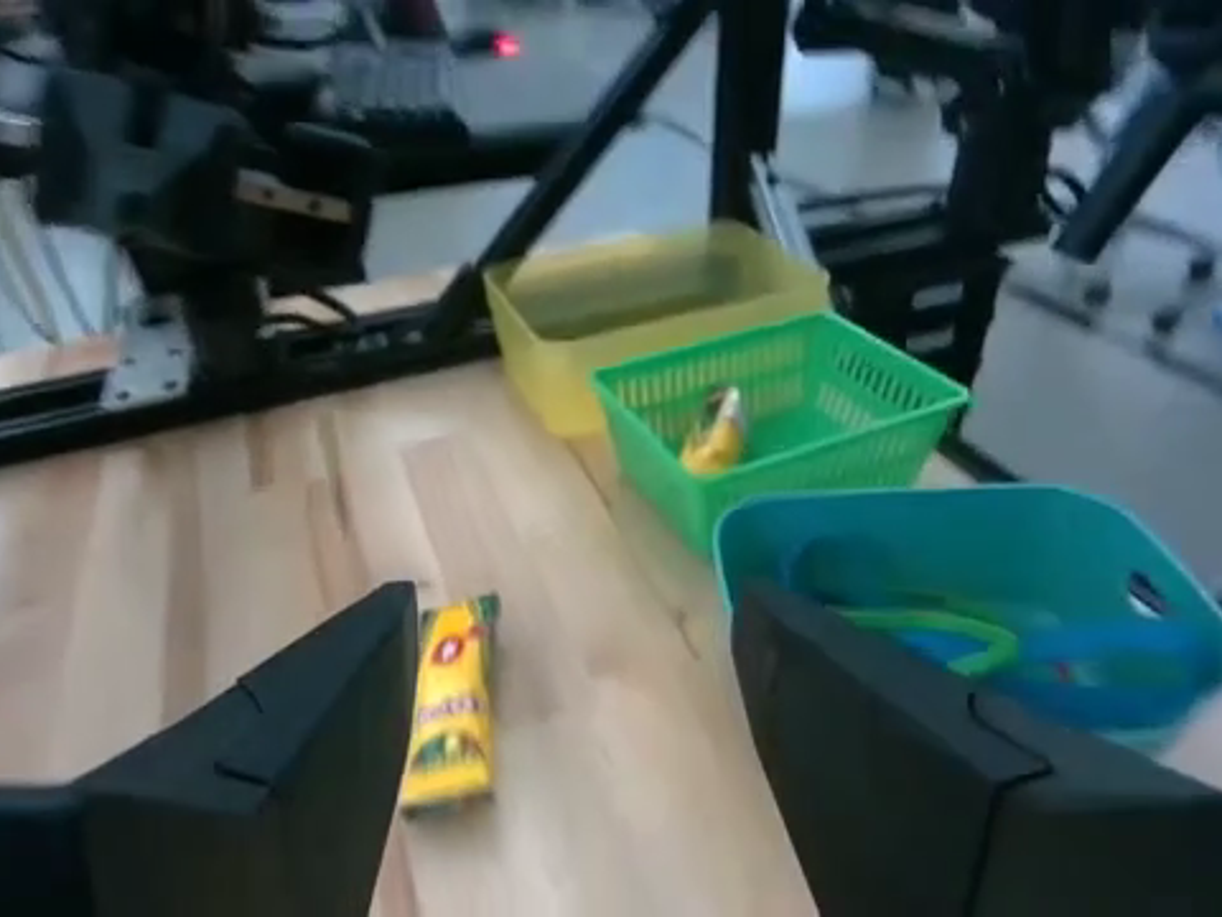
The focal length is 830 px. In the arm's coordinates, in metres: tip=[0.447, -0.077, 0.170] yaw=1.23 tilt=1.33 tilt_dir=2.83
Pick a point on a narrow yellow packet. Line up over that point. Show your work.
Narrow yellow packet: pixel (451, 739)
Spot straight below the gripper: below the picture
Error right in the picture ≈ -0.044 m
Error up in the picture ≈ 0.107 m
Picture right, in the arm's axes = (cos(yaw), sin(yaw)) = (cos(1.23), sin(1.23)) = (0.334, 0.942)
Picture up, in the arm's axes = (-sin(yaw), cos(yaw)) = (-0.942, 0.334)
Move = error right × picture right + error up × picture up = -0.044 × (0.334, 0.942) + 0.107 × (-0.942, 0.334) = (-0.115, -0.006) m
Goal = tip + move = (0.447, -0.077) + (-0.115, -0.006) = (0.332, -0.083) m
Distance to move = √((-0.115)² + (-0.006)²) = 0.115 m
Lined up before moving (within 0.02 m)? 0.115 ≥ 0.02, so no
